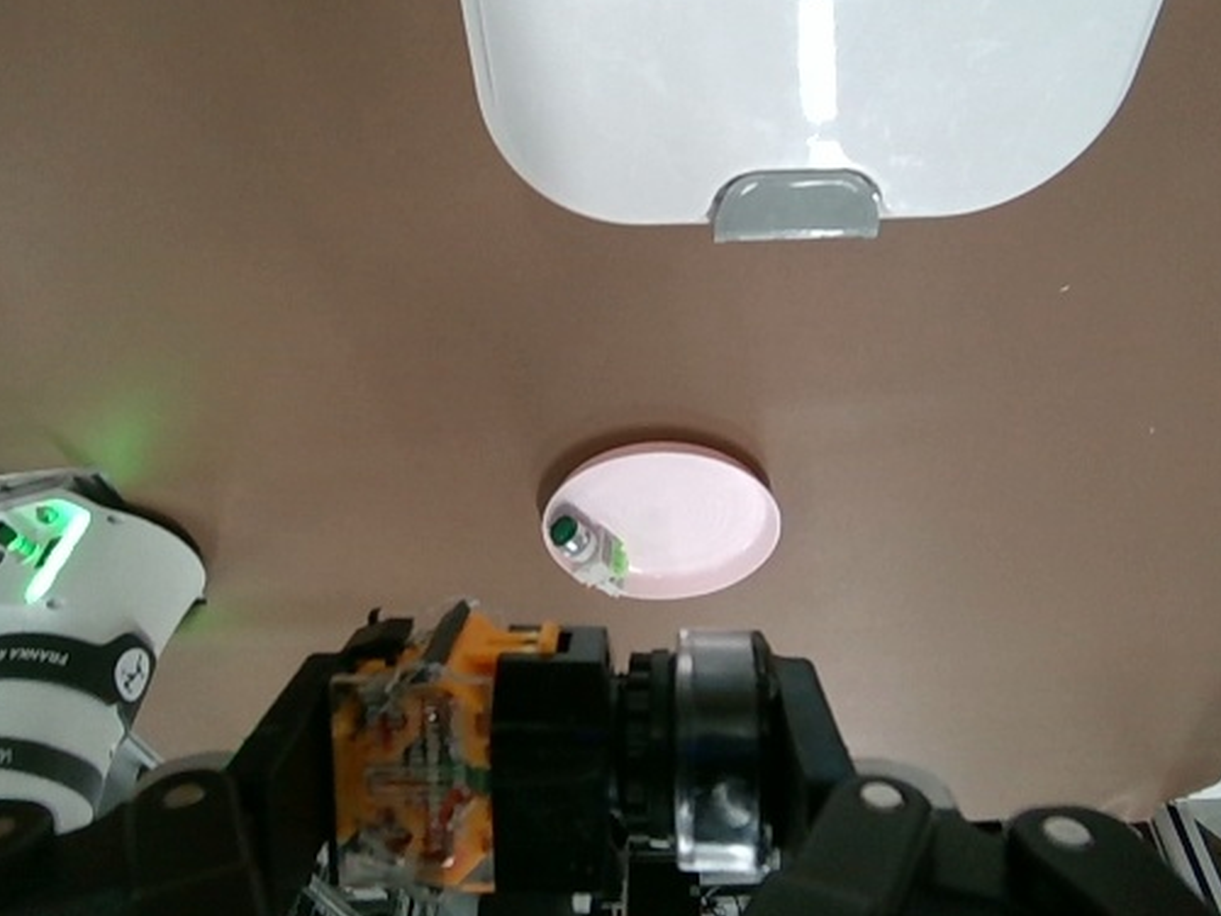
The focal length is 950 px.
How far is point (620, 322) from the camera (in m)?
0.610
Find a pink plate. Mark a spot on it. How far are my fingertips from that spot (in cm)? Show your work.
Where the fingertips would meet: at (557, 728), depth ~ 16.4 cm
Pink plate: at (693, 517), depth ~ 73.7 cm
Ahead = object depth - fingertip depth = 73.7 - 16.4 = 57.3 cm
Right of the fingertips ~ 7.0 cm
Down from the fingertips ~ 5.2 cm
Straight-line distance = sqrt(ahead**2 + right**2 + down**2) = sqrt(57.3**2 + 7.0**2 + 5.2**2) = 58.0 cm
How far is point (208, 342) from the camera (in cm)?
62.5
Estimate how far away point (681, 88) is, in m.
0.334
